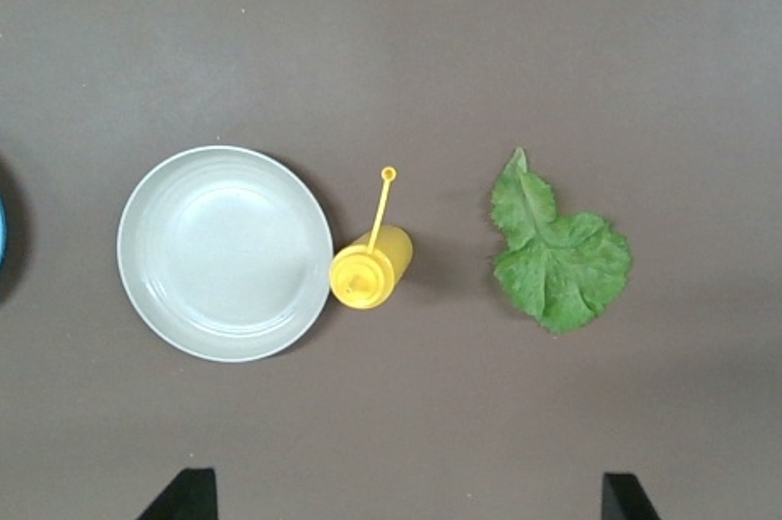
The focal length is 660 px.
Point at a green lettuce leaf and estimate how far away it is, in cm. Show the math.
Location: (562, 268)
Endpoints: (493, 205), (607, 303)
Apparent span = √((607 − 493)² + (303 − 205)²) = 150 px
Real span ≈ 14.1 cm
Distance from the camera = focal length × real span / apparent span = 660 × 14.1 / 150 = 62.0 cm
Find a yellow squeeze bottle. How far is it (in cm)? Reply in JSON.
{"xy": [365, 271], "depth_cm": 46.0}
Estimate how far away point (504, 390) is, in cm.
63.3
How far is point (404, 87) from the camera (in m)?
0.590
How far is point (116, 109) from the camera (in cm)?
59.9
